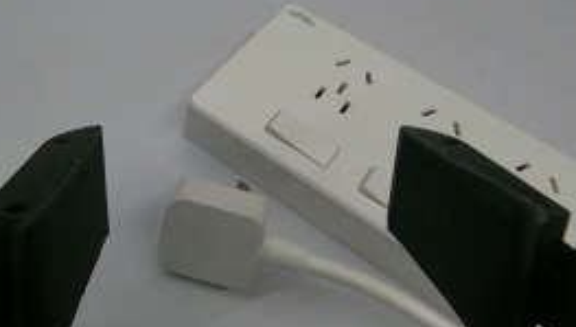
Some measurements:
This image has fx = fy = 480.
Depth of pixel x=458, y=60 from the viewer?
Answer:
282 mm
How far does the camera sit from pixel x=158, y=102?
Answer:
223 mm
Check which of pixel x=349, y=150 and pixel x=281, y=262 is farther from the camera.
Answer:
pixel x=349, y=150
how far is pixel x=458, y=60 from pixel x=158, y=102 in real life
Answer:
170 mm
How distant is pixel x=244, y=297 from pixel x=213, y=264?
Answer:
22 mm
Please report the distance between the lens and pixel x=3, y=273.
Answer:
67 mm
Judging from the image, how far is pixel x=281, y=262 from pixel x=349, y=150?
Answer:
56 mm
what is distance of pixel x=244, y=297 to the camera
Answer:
185 mm
